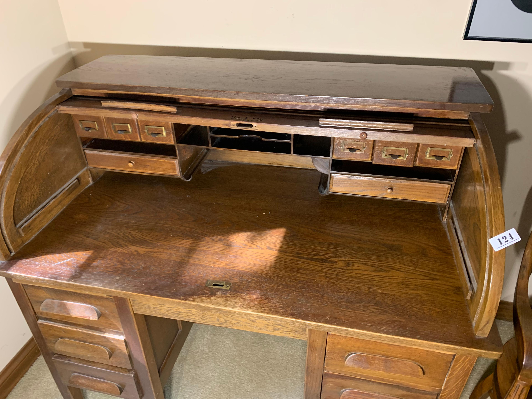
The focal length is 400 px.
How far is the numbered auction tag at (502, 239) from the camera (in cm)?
90.5
